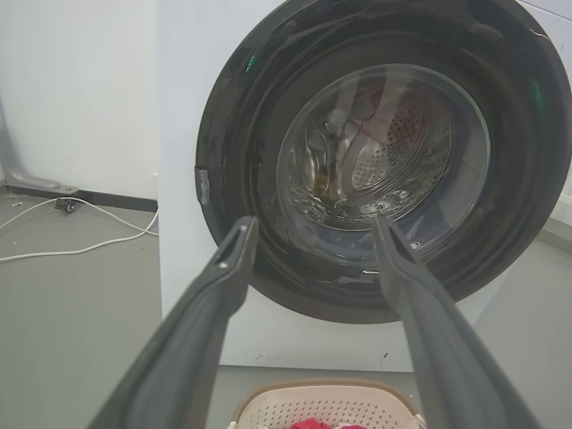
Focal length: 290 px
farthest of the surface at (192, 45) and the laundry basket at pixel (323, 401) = The laundry basket at pixel (323, 401)
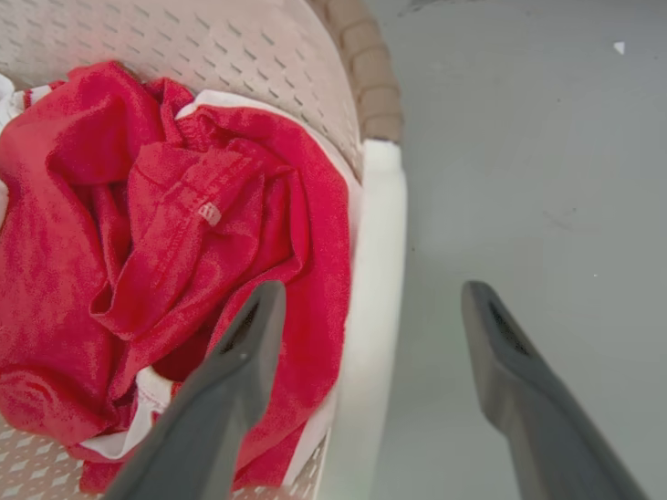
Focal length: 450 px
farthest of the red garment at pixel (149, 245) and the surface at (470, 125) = The surface at (470, 125)
